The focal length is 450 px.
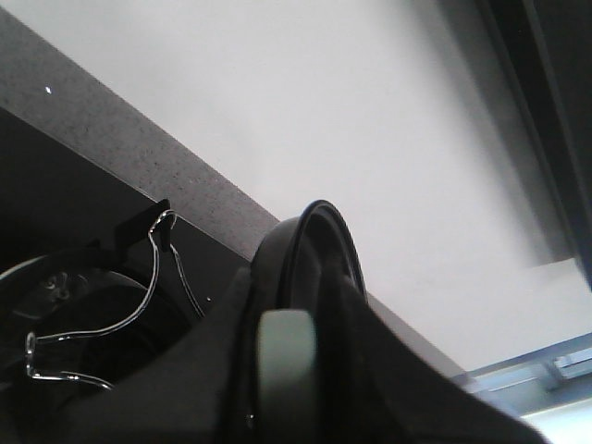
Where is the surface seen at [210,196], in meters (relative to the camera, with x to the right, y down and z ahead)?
(-0.092, -0.005, 0.483)

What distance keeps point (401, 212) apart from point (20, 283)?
0.465 metres

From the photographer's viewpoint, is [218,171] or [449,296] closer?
[218,171]

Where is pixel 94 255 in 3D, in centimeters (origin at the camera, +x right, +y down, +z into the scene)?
(-13.1, 3.5, 29.7)

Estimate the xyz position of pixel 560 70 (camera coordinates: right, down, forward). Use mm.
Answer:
(214, -106, 372)

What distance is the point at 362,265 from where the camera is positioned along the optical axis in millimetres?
707

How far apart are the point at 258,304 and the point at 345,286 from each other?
2.1cm

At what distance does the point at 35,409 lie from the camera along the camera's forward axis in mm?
210

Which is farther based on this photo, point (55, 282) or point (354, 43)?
point (354, 43)

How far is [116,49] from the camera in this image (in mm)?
392

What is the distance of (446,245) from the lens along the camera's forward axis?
0.683m

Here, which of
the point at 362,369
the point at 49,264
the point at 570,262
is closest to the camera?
the point at 362,369

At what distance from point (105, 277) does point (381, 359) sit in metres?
0.264

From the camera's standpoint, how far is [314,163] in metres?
0.521

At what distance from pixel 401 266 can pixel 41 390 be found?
1.909 feet

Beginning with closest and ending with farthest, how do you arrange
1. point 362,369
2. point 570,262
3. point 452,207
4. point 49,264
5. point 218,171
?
point 362,369 < point 49,264 < point 218,171 < point 452,207 < point 570,262

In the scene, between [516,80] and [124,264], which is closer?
[124,264]

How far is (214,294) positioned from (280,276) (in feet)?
0.946

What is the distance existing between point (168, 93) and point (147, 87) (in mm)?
19

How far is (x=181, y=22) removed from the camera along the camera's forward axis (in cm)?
37.8

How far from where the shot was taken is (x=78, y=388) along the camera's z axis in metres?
0.228

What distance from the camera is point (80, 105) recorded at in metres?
0.379

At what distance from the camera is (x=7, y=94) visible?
322 mm
